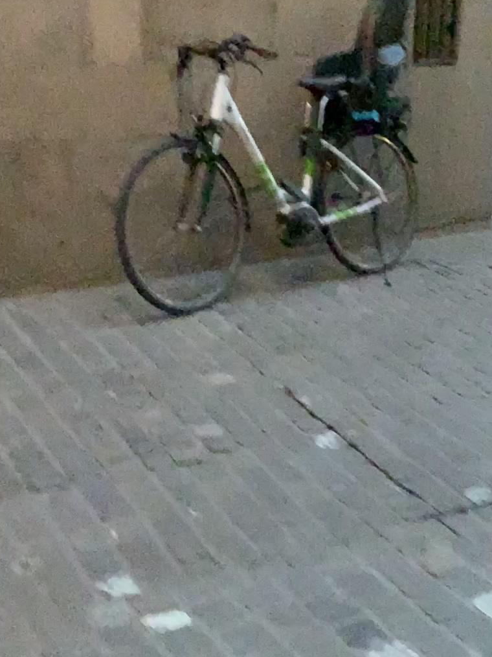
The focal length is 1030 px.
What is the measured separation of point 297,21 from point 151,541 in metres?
2.97

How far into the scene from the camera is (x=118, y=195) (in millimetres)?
4171

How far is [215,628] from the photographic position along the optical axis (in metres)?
2.30

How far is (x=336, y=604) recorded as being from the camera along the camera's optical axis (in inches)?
94.6

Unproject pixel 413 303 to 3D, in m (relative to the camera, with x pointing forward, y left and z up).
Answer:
(4.67, -0.76, 0.11)

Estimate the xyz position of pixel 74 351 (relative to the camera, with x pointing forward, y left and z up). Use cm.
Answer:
(386, 63, -9)

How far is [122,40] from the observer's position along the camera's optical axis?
4290 mm

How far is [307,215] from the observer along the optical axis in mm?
4641

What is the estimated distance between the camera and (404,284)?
494cm

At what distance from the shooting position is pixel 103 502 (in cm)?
284

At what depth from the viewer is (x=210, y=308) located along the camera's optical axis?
173 inches

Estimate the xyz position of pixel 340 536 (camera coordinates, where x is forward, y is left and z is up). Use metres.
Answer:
(2.73, -0.25, -0.55)

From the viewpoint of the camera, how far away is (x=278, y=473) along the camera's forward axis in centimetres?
306
